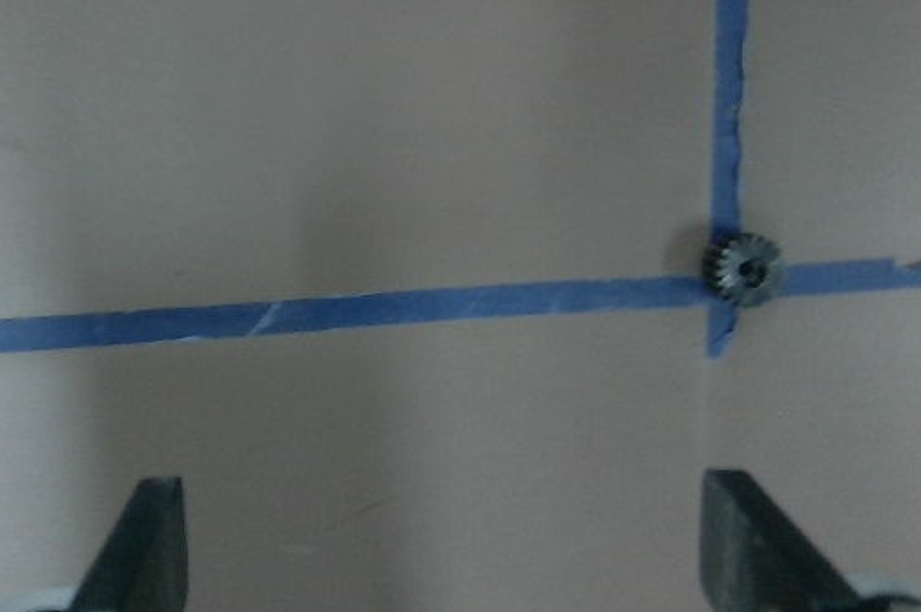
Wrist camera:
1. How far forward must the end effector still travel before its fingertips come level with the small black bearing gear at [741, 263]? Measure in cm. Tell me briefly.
Close to 10.1 centimetres.
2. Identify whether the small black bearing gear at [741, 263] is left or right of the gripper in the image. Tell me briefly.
Looks like right.
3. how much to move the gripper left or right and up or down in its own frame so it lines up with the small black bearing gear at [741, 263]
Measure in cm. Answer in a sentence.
The gripper should go 9.9 centimetres right and 2.4 centimetres up.
